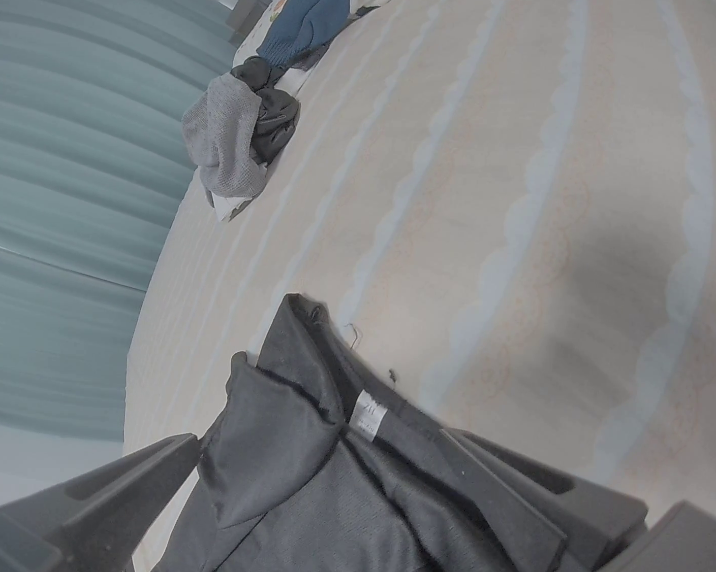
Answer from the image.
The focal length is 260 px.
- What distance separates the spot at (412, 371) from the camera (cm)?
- ~13.0 cm
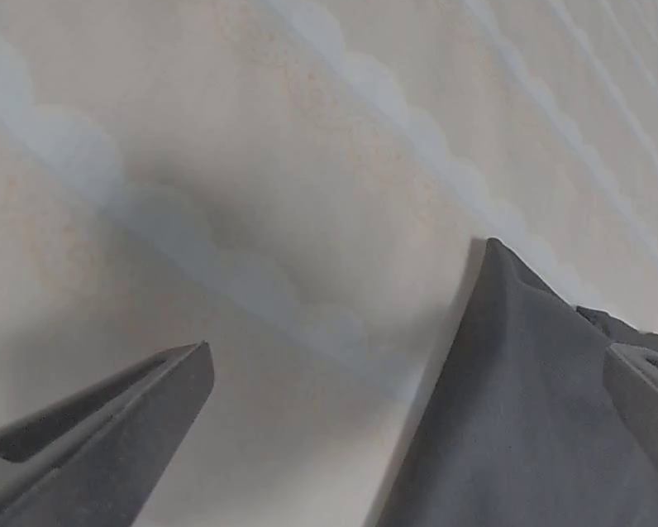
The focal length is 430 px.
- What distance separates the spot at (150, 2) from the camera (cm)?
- ~10.0 cm
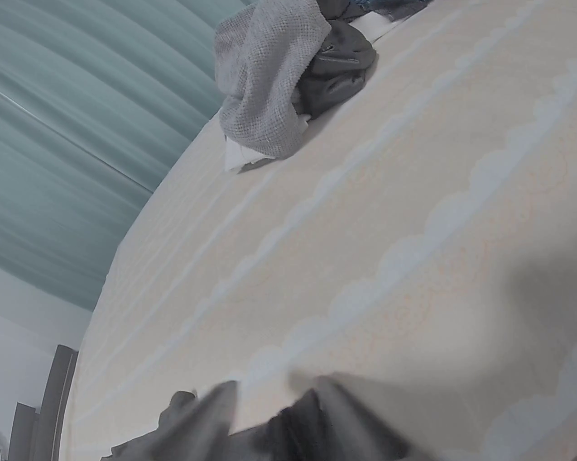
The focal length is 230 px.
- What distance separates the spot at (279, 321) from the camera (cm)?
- ~12.1 cm
